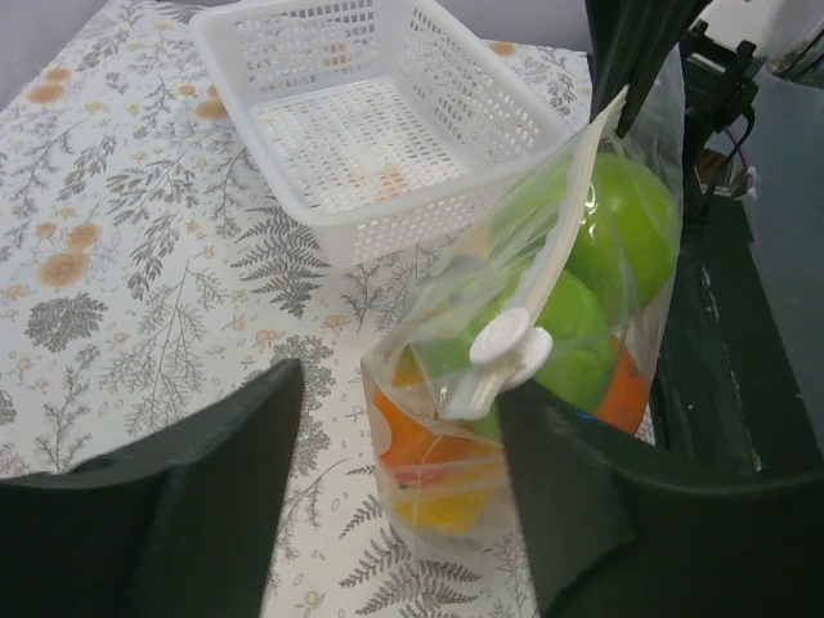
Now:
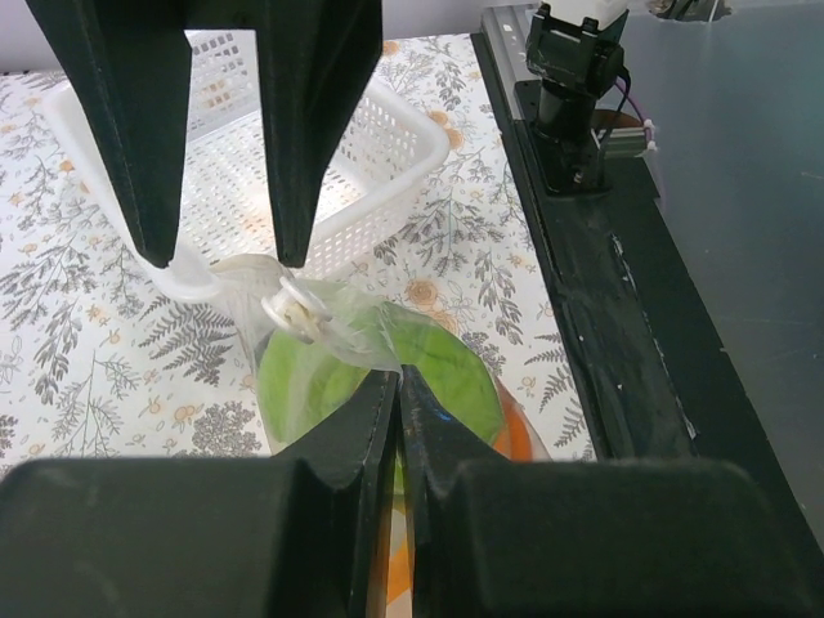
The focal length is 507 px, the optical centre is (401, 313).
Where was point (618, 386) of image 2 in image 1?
[688, 407]
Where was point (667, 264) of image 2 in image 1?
[752, 305]
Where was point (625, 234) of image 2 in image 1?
[714, 269]
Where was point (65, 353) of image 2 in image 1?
[160, 257]
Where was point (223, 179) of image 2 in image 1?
[332, 133]
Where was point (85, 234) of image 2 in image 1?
[194, 155]
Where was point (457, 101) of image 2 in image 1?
[566, 111]
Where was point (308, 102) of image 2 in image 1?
moved
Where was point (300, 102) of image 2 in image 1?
moved
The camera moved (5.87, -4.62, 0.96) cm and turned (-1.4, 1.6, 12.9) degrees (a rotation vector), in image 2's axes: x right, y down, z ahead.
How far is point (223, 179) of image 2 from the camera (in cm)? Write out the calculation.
In image 1: (332, 133)
Lens distortion: small
Corrected for the turn = (332, 133) rotated by (1.4, -1.6, -12.9) degrees = (277, 140)
Parallax in x = 277 - 223 = 54 px
Pixels from centre = 277 - 401 = -124 px
Depth = (focal length * move right - pixels from centre * move ahead) / parallax = (507 * 5.87 - (-124) * 0.96) / 54 = (2976.09 - (-119.04)) / 54 = 3095.13 / 54 = 57.3 cm
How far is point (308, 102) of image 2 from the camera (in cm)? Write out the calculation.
In image 1: it moved, so can't triangulate
Depth: about 11.7 cm
